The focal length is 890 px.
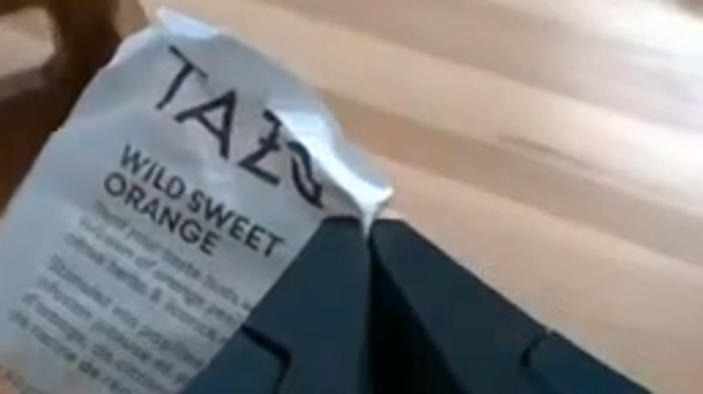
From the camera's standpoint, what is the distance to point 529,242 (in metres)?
0.217

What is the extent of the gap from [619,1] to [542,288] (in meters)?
0.118

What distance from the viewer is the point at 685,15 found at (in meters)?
0.279

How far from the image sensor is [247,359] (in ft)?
0.231

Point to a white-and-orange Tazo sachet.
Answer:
(140,250)

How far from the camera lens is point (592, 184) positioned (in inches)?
9.06

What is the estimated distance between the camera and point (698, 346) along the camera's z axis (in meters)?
0.200

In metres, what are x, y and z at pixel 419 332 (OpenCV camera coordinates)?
(0.006, 0.011, 0.078)

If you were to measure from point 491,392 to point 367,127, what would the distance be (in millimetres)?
174

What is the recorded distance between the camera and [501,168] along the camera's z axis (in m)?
0.232

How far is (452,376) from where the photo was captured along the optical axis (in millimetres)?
70

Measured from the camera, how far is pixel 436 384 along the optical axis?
0.074 metres

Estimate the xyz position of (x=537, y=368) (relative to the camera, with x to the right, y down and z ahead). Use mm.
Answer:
(14, 13, 71)
